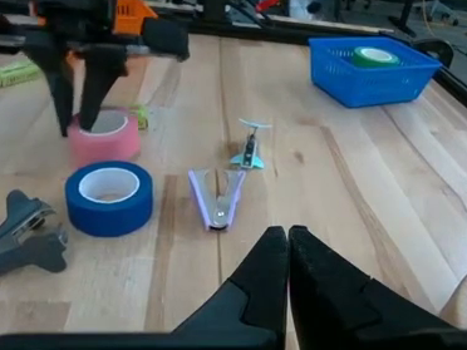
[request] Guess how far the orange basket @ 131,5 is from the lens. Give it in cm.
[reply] Around 54.1 cm.
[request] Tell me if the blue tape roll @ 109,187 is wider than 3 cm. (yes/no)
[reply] Yes.
